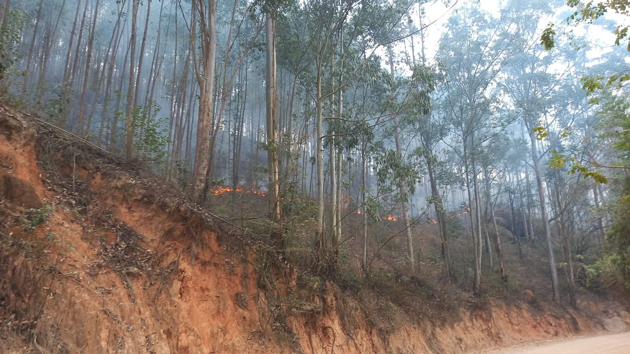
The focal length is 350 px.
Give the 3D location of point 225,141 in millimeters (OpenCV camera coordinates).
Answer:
(-8051, -3221, 31609)

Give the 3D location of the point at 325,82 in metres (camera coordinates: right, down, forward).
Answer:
(0.38, -3.46, 12.88)

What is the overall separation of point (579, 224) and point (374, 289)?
72.7 feet

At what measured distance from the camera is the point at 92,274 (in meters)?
5.43

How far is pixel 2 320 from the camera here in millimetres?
3939

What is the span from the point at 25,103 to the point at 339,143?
813cm

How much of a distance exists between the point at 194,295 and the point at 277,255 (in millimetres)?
2376

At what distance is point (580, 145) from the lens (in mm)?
23891

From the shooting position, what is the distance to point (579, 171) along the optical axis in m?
5.58

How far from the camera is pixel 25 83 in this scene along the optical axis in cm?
809

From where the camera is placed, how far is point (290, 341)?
26.8 ft

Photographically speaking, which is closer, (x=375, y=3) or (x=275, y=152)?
(x=275, y=152)

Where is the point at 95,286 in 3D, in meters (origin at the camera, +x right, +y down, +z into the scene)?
(-3.32, 1.66, 5.32)

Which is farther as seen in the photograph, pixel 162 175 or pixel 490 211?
pixel 490 211

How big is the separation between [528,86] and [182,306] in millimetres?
25286

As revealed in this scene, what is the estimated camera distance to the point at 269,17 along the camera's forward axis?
10.4m

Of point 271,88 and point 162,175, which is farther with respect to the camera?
point 271,88

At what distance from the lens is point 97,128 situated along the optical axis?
10375mm

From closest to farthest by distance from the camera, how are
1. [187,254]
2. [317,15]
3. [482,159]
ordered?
[187,254] → [317,15] → [482,159]

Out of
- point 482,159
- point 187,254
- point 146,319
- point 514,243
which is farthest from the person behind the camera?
point 514,243

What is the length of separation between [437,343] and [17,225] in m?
12.4

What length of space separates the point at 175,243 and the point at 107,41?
103ft

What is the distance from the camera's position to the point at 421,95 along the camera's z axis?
1170 centimetres
